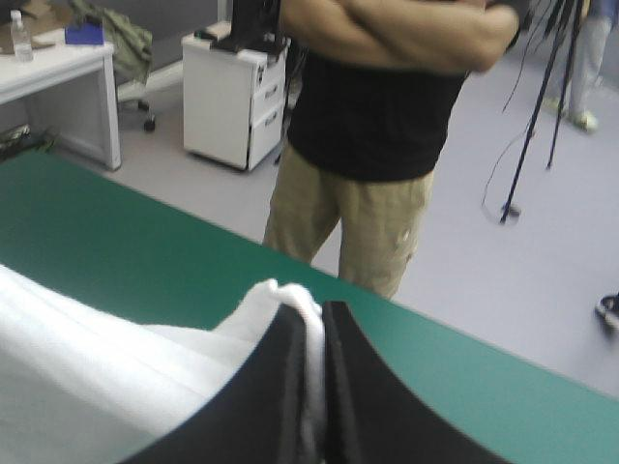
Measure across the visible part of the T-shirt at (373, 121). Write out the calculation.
Real span ≈ 31.8 cm
Endpoints: (295, 111), (447, 132)
Span in the image = √((447 − 295)² + (132 − 111)²) = 153 px
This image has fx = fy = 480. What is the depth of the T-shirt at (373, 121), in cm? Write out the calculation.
Distance = focal length × real span ÷ span in the image = 480 × 31.8 ÷ 153 = 99.8 cm
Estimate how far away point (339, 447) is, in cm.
6.8
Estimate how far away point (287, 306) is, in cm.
11.4
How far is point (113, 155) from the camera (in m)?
2.55
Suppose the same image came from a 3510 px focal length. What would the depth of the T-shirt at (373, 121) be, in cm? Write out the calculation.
Distance = focal length × real span ÷ span in the image = 3510 × 31.8 ÷ 153 = 729.5 cm
